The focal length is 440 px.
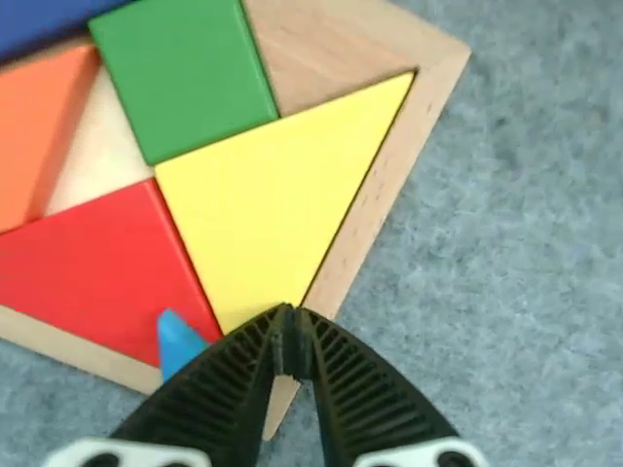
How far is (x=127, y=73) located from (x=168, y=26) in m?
0.015

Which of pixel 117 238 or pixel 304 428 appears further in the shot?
pixel 304 428

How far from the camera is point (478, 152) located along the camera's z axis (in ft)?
0.396

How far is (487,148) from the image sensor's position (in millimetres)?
120

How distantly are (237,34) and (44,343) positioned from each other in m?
0.100

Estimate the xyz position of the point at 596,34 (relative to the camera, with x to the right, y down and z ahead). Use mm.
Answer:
(71, -52, 114)

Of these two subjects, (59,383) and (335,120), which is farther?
(59,383)

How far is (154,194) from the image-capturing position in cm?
11.3

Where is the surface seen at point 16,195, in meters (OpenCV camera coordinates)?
(-0.079, -0.010, 0.114)

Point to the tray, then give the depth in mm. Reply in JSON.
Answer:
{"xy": [427, 88], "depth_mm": 108}

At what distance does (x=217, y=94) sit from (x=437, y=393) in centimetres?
10.8

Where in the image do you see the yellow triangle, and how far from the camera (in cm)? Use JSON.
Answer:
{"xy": [283, 205], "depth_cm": 11.5}

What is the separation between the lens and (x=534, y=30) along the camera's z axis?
11.4 centimetres

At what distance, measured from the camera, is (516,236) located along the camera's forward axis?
12.6cm

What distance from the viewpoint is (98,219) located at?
0.378 feet

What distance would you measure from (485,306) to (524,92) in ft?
0.200

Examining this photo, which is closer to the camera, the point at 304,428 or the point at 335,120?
the point at 335,120

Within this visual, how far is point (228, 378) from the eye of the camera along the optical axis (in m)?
0.095

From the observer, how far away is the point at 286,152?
11.1 centimetres
